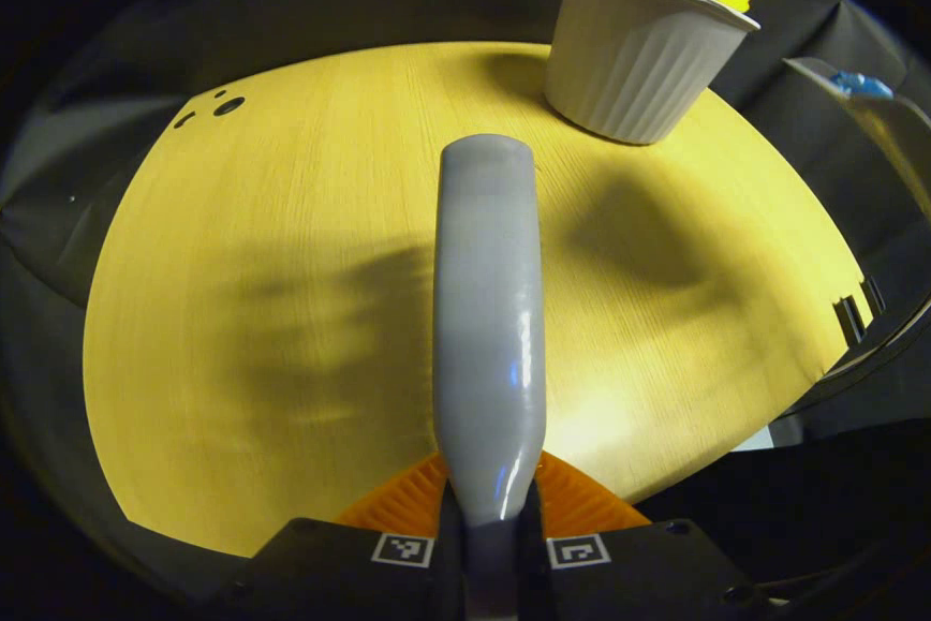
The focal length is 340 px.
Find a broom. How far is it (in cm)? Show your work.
Pixel: (489, 320)
Endpoints: (434, 405), (545, 405)
Size in pixels = 545 − 434 = 111 px
Actual size ≈ 3.6 cm
Distance = focal length × actual size / size in pixels = 340 × 3.6 / 111 = 11.0 cm
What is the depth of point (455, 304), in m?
0.110
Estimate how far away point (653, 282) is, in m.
0.296
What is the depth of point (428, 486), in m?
0.105
